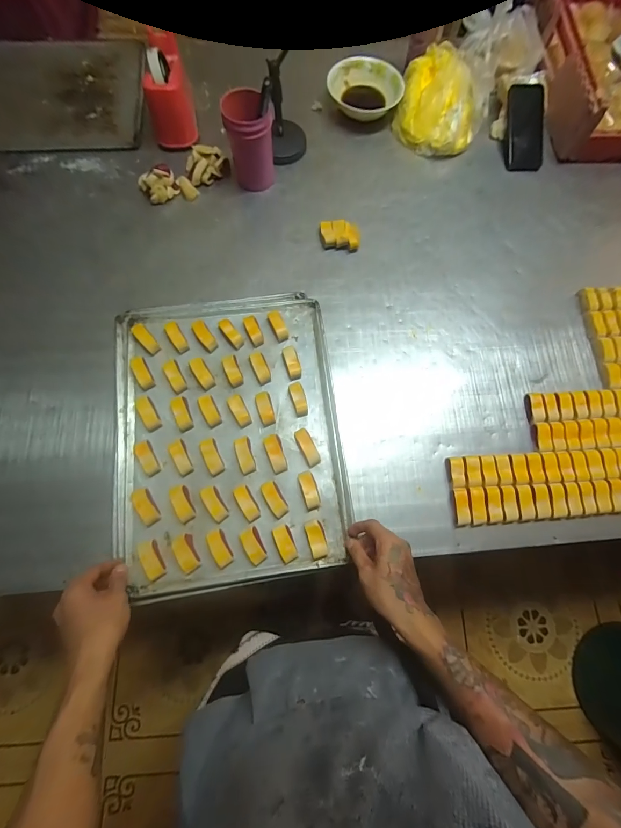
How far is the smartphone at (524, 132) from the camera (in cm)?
79.3
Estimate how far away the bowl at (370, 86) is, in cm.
81.3
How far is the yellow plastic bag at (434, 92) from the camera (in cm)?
78.7
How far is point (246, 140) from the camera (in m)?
0.65
